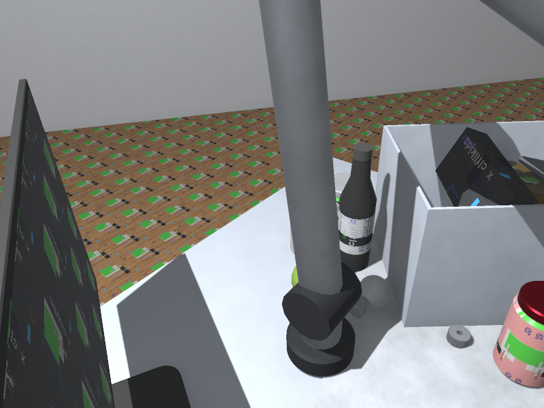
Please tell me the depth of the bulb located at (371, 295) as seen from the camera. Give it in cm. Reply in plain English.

Around 67.3 centimetres.

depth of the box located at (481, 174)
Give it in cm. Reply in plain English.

64.8 centimetres.

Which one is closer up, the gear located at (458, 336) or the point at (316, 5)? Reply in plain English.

It's the point at (316, 5).

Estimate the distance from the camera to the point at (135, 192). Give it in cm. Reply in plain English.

242.3 centimetres, roughly.

